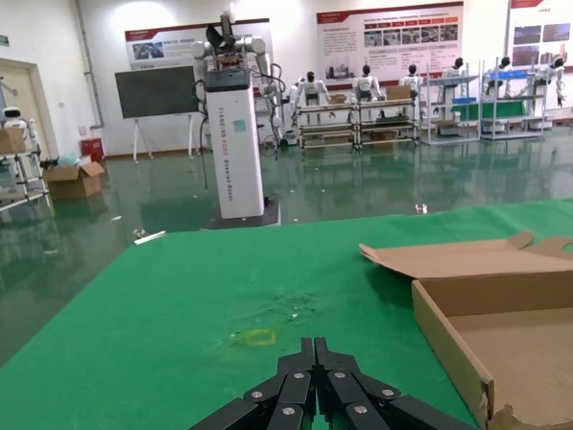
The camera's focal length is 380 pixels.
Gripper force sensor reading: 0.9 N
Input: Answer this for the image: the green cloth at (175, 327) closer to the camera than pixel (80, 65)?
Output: Yes
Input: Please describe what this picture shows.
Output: The picture shows a black gripper above a green-covered surface with an open cardboard box on the right, in a large room containing several robots, display boards and a shiny green floor.
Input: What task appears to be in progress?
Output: The gripper is positioned over the surface, possibly for a task involving the nearby box, but the exact task is not clear.
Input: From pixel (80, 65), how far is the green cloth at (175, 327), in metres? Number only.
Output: 7.26
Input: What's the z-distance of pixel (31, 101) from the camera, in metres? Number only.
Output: 5.58
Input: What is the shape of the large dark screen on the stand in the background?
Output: The screen is rectangular.
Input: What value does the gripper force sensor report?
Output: The gripper force sensor reports 0.9 N.
